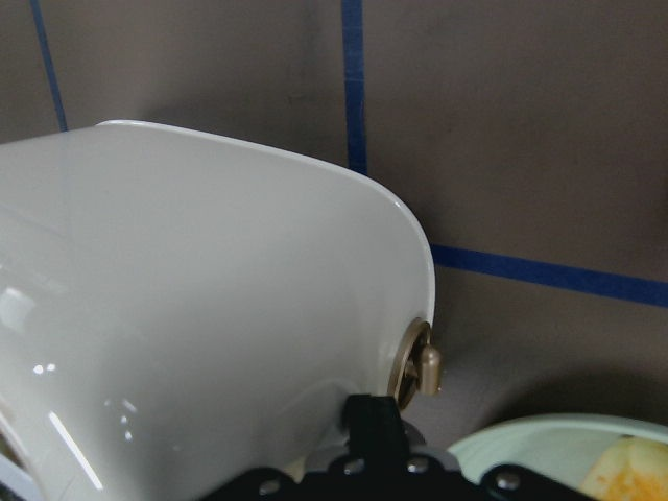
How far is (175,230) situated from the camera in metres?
0.147

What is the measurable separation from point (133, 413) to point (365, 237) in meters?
0.098

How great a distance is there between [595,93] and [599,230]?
0.050 meters

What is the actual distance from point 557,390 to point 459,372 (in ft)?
0.146

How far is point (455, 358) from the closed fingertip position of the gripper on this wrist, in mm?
87

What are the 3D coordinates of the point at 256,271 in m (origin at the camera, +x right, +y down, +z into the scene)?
(-0.024, 0.007, 0.140)

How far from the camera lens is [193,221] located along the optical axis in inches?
6.00

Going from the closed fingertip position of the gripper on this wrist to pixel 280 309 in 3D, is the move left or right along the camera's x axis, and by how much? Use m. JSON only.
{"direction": "left", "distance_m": 0.028}

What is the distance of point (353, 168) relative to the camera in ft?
0.748

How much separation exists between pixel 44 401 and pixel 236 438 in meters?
0.044

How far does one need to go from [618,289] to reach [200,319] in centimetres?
15.4

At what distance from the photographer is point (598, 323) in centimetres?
19.2

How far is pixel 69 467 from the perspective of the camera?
0.106 meters

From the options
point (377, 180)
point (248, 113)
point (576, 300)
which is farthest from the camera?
point (248, 113)

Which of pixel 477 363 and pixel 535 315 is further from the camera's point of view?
pixel 477 363

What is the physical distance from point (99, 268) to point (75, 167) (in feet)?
0.235

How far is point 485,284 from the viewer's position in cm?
21.2

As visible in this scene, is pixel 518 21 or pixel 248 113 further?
pixel 248 113

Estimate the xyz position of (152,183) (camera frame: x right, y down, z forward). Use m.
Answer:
(-0.068, -0.023, 0.174)

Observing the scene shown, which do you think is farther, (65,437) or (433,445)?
(433,445)

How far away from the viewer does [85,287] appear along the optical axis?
0.120 m

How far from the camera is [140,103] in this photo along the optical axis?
0.294 m

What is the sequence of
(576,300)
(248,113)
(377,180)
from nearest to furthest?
(576,300)
(377,180)
(248,113)

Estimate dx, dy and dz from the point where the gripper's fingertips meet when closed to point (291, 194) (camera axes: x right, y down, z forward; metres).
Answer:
(-0.029, -0.079, 0.018)

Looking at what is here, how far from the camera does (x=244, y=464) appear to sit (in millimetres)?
121

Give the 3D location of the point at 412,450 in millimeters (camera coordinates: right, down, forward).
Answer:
(18, 51, 122)

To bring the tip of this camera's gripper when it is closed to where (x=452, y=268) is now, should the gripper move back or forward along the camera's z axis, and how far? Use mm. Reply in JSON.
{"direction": "forward", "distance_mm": 59}
